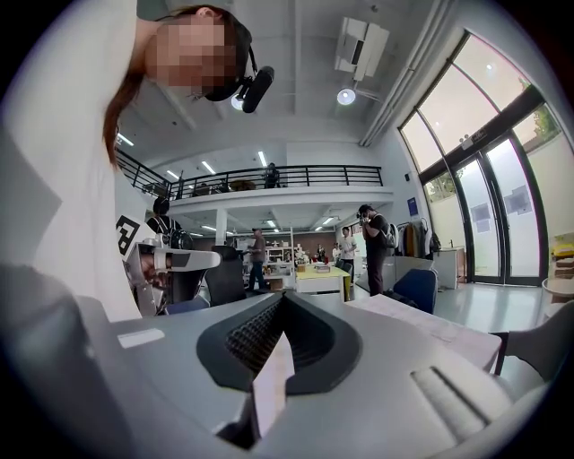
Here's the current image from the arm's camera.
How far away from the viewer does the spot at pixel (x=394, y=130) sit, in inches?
118.2 inches
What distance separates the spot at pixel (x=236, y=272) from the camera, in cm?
151.6 centimeters
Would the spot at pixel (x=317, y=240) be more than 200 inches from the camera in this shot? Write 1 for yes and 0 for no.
1
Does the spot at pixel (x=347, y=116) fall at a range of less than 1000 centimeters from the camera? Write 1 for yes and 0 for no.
1
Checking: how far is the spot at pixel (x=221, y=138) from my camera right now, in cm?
451.9 centimeters
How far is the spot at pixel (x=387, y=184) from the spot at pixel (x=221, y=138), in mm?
6347 millimeters
